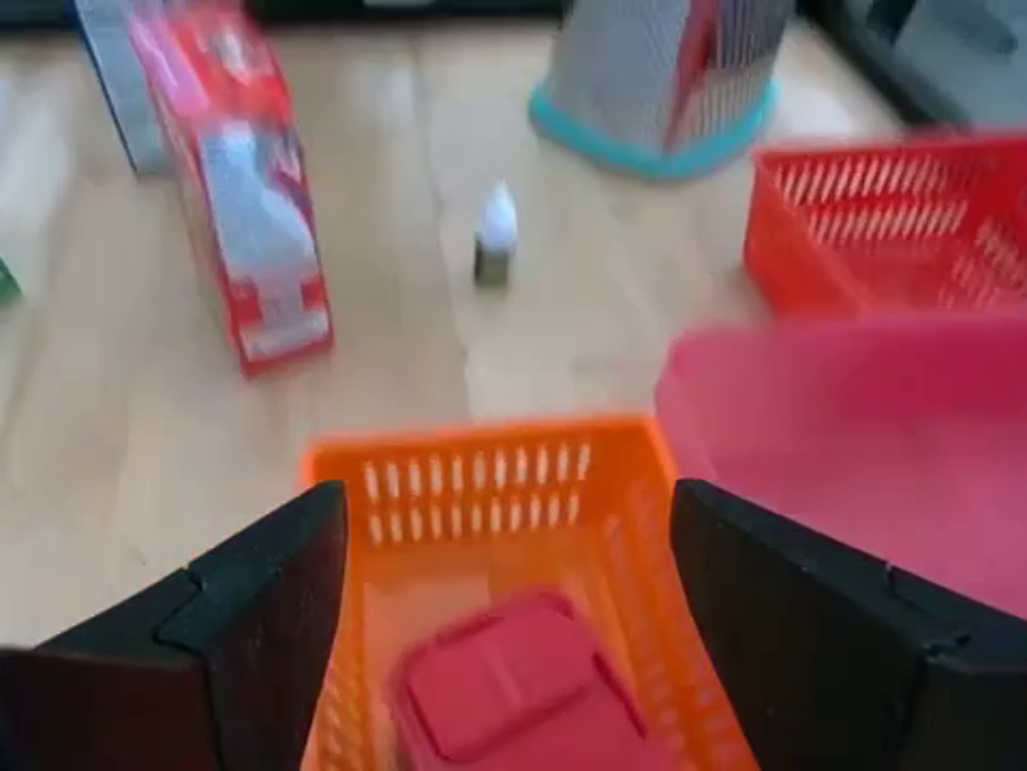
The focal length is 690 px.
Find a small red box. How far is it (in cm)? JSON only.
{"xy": [520, 690], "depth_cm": 14.5}
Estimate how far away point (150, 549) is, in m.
0.248
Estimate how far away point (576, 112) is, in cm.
39.5
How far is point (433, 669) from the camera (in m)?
0.147
